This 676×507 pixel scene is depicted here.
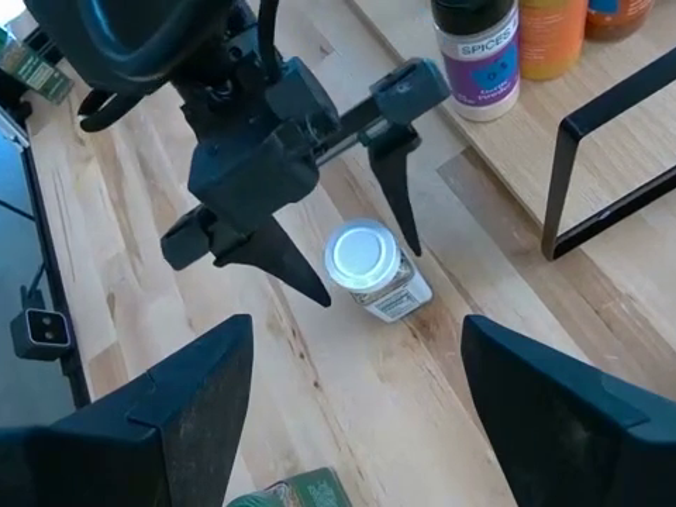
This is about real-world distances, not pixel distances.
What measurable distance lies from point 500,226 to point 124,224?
1.308ft

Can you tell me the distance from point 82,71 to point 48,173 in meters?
0.53

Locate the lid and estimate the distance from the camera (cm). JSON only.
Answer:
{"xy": [364, 254], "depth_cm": 27.4}

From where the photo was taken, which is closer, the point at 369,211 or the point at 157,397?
the point at 157,397

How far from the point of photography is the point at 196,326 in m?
0.43

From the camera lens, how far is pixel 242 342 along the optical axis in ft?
0.30

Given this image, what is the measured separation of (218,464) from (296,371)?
0.31 meters

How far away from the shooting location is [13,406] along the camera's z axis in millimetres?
1568

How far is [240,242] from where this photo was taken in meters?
0.26

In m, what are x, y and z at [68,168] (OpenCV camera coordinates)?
(-0.353, -0.112, 0.577)

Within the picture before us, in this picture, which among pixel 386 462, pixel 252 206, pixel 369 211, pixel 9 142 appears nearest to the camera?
pixel 252 206

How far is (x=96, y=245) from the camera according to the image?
1.687 ft

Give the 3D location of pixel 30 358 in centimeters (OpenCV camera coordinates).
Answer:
(-31.2, 10.6, 44.3)

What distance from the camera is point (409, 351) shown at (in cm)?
35.3

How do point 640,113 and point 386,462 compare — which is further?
point 386,462

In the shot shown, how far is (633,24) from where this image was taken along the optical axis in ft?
1.00

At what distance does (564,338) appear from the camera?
318 mm

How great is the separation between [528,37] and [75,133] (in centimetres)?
56.2
